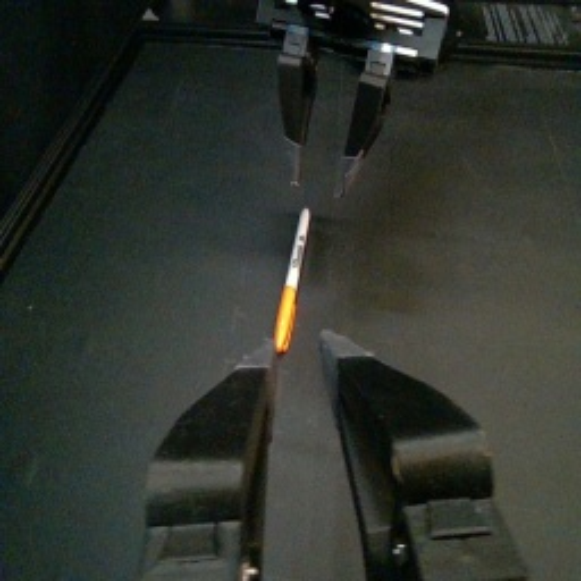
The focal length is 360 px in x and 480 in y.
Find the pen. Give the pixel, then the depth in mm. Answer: x=291, y=273, 357mm
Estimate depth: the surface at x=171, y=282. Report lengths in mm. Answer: 364mm
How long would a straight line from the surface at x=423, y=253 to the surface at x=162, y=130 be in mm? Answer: 354mm
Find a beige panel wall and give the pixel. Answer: no beige panel wall in this image
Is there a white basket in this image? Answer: nope
